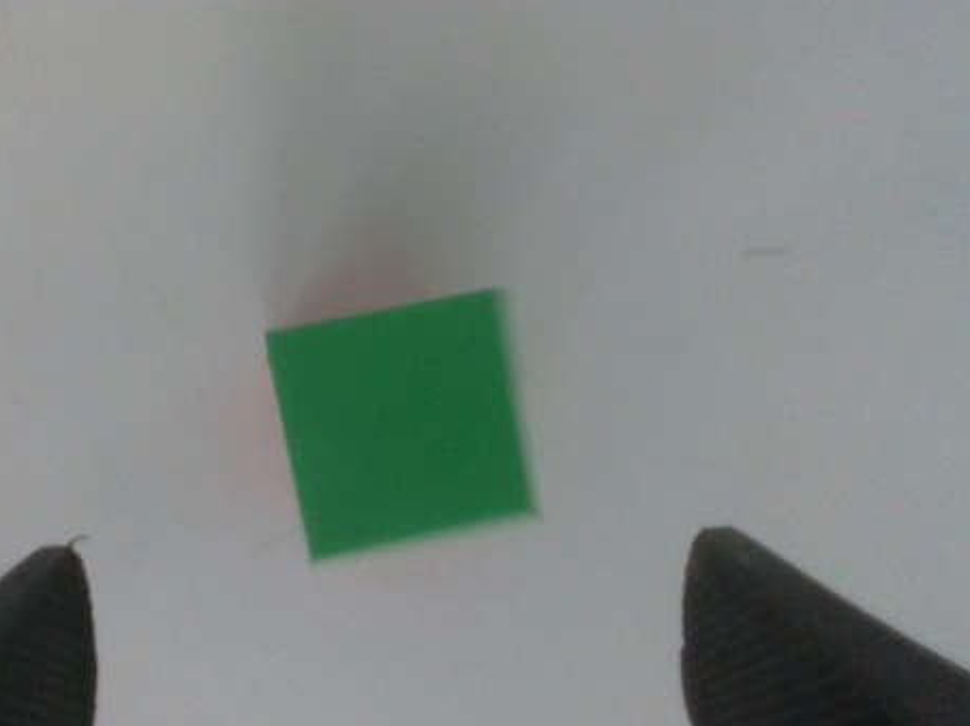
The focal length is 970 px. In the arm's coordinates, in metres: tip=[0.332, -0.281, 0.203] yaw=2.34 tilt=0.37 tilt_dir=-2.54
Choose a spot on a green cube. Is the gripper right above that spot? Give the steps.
Green cube: at (395, 373)
Going straight down, the gripper lands at: (359, 499)
Error right in the image ~ 0.008 m
Error up in the image ~ 0.026 m
Image right, in the arm's axes = (cos(yaw), sin(yaw)) = (cos(2.34), sin(2.34)) = (-0.696, 0.718)
Image up, in the arm's axes = (-sin(yaw), cos(yaw)) = (-0.718, -0.696)
Move = error right * image right + error up * image up = 0.008 * (-0.696, 0.718) + 0.026 * (-0.718, -0.696) = (-0.024, -0.012) m
New position = tip + move = (0.332, -0.281) + (-0.024, -0.012) = (0.308, -0.293) m
Length of the move = sqrt((-0.024)**2 + (-0.012)**2) = 0.027 m
Lined up (within 0.02 m)? 0.027 >= 0.02, so no
